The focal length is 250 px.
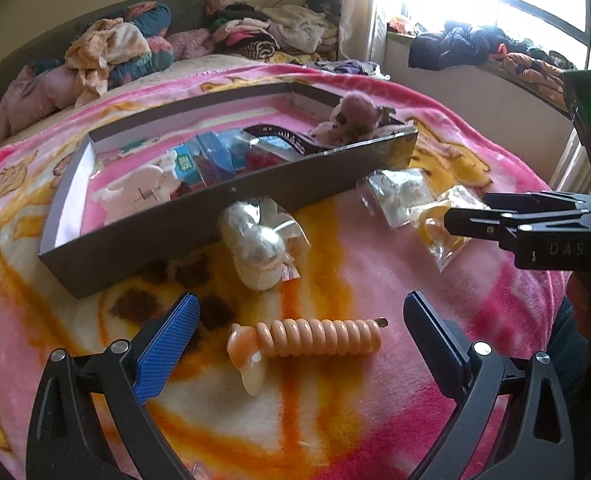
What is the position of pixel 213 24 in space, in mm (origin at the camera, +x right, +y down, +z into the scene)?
(-565, -1428, 1159)

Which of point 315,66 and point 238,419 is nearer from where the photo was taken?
point 238,419

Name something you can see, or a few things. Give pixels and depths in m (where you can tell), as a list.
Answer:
- shallow dark box [197,222]: 0.131 m
- white hair clip [140,188]: 0.143 m
- peach spiral hair tie [313,338]

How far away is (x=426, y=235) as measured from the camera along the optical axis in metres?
0.156

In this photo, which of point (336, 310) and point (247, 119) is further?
point (247, 119)

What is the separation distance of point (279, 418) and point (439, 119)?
17.29 inches

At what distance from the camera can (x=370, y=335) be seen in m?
0.108

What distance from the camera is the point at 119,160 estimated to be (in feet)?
0.734

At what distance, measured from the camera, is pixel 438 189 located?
0.681 feet

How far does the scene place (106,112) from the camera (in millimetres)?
366

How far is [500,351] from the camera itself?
0.347 ft

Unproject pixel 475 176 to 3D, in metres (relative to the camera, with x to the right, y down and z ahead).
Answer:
(0.198, -0.068, 0.221)

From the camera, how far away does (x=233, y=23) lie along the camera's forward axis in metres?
1.096

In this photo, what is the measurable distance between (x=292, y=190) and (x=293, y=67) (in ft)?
1.902

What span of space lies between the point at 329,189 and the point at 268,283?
0.085m

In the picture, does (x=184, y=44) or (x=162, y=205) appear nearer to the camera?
(x=162, y=205)

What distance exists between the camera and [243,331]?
10.0 cm

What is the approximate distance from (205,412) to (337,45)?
6.318ft
